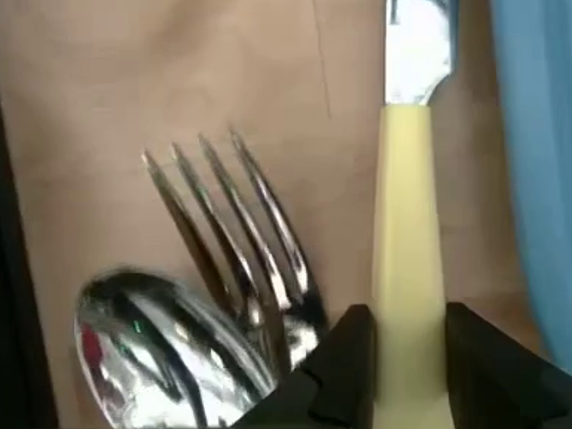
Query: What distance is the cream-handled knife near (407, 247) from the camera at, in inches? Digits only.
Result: 4.1
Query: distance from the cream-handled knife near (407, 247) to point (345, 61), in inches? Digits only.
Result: 2.0
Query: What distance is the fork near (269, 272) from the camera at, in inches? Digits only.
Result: 4.9
